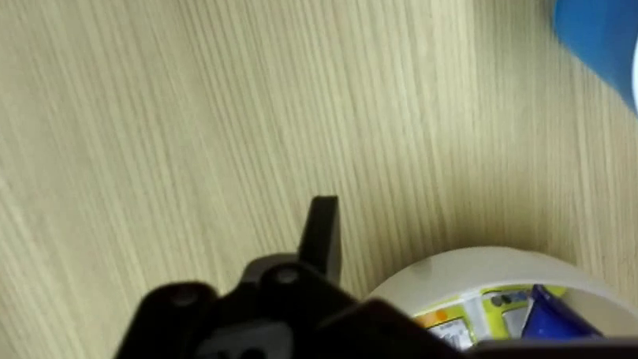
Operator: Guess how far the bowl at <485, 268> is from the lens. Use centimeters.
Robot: It's about 28.7 cm away.
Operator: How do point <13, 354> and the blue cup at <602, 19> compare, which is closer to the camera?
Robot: The closer one is the blue cup at <602, 19>.
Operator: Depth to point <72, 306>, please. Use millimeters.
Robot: Roughly 353 mm.
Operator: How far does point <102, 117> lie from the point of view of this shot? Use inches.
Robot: Depth: 12.3 in.
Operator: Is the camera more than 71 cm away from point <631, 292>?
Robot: Nope
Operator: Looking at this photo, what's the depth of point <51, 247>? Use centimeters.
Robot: It's about 33.9 cm away.
